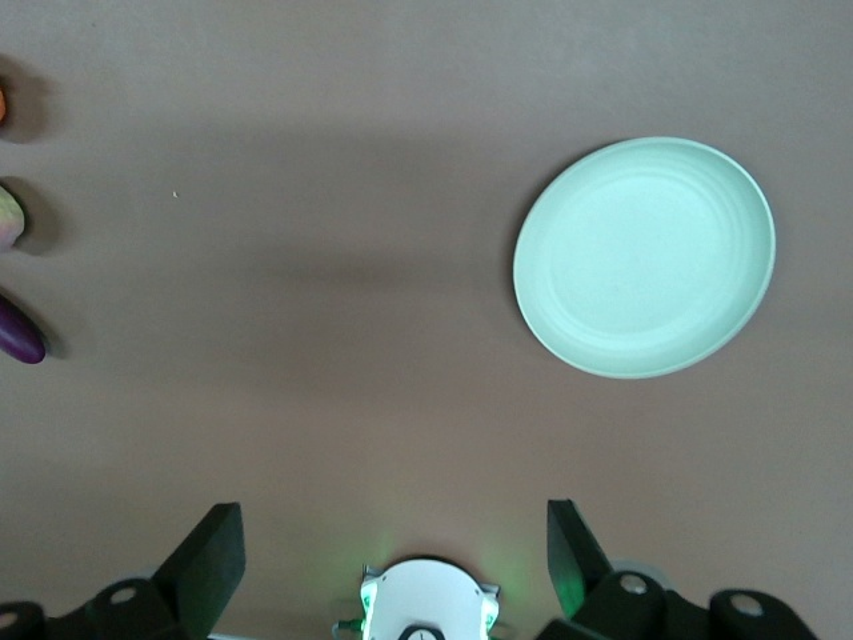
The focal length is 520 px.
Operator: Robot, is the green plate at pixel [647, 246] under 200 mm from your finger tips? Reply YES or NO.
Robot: NO
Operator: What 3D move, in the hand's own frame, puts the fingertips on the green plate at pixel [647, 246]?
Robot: right: 215 mm, up: 93 mm and forward: 324 mm
